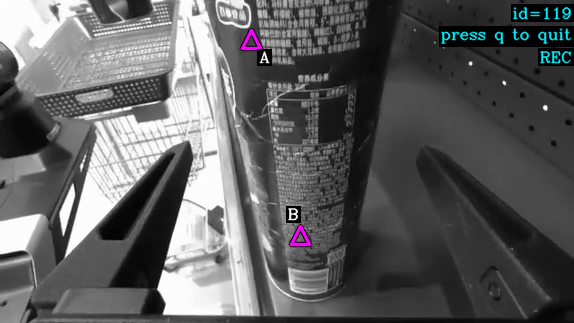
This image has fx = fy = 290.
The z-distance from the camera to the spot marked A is 92 millimeters.
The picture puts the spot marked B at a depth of 158 millimeters.
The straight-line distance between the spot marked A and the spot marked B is 104 millimeters.
